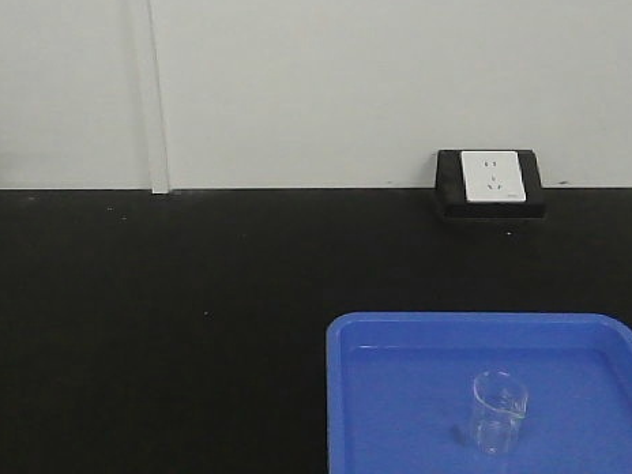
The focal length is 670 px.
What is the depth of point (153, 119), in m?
1.001
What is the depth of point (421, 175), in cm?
105.9
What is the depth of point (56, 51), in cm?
97.9
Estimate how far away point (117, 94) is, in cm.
99.8
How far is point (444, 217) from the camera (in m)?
0.983
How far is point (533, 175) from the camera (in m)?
1.015
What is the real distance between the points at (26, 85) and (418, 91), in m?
0.586
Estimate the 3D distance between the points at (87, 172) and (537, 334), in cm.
70.3
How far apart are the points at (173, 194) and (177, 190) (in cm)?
1.1
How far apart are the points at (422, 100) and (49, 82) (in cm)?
55.8
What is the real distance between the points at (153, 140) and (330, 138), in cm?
27.0
